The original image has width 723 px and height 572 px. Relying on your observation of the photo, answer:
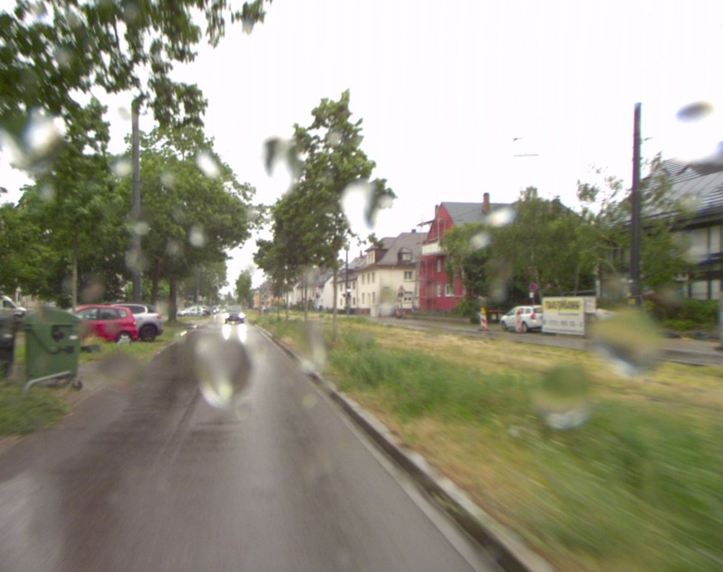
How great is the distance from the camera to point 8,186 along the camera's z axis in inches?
375

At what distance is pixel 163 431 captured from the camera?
702cm

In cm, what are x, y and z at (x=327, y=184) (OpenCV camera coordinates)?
(-109, -272, 1551)

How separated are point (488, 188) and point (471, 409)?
5778 centimetres

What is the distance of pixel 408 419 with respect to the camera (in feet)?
23.7

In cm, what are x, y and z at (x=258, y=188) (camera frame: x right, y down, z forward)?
(-784, -707, 4064)

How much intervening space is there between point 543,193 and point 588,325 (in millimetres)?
10578

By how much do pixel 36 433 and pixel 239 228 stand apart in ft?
82.3

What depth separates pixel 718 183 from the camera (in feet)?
116

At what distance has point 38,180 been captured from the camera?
10.7 meters

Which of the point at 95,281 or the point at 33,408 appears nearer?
the point at 33,408

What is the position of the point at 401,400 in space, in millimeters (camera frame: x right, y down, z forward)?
(430, 1519, 7665)

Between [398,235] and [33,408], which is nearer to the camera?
[33,408]

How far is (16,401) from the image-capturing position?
6.87 metres

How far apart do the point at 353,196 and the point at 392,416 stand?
9281 mm

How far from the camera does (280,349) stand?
59.4 feet

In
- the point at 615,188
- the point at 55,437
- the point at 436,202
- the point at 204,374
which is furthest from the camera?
the point at 436,202

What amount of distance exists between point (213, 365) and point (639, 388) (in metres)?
9.29

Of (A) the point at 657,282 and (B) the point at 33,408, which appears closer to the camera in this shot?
(B) the point at 33,408

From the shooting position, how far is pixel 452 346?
828 inches

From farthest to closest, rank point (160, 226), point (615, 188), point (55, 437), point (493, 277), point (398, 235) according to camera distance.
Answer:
point (398, 235) → point (493, 277) → point (615, 188) → point (160, 226) → point (55, 437)

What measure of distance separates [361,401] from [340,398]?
1.94 ft

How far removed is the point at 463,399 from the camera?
767 cm
